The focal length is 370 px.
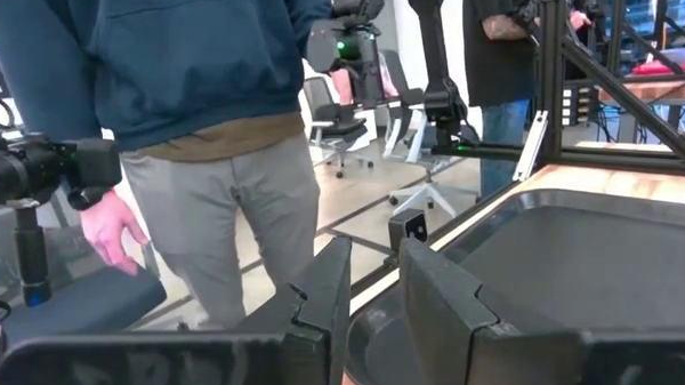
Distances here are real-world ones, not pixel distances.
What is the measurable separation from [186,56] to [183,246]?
33.9 centimetres

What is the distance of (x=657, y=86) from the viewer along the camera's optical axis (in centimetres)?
131.7

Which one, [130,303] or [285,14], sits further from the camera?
[130,303]

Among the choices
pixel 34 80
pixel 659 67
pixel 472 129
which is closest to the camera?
pixel 34 80

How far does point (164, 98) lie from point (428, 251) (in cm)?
59.4

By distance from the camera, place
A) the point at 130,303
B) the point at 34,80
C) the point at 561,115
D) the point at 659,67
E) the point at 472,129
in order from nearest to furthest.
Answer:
the point at 34,80
the point at 561,115
the point at 472,129
the point at 130,303
the point at 659,67

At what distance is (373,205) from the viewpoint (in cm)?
273.5

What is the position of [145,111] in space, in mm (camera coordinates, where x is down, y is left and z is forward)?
(-127, 309, 585)

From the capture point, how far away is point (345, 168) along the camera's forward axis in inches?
147.29

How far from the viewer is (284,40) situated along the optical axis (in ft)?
2.116

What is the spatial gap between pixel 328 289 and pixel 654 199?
2.038 ft

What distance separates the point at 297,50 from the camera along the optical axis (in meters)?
0.665

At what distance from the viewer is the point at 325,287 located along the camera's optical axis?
74 millimetres

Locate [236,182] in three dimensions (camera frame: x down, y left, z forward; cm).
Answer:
(-2.0, 20.2, 71.5)

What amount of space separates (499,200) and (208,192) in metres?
0.505

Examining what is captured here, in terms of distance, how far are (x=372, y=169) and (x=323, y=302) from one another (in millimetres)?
3485

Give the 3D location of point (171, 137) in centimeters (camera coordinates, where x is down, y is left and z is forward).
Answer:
(-9.1, 28.4, 62.1)

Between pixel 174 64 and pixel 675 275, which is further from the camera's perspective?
pixel 174 64

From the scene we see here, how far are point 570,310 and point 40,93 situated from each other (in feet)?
2.360

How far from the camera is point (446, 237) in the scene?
0.505 metres

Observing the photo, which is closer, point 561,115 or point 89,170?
point 89,170

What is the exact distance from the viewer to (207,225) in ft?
2.311

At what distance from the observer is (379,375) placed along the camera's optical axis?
0.309 metres
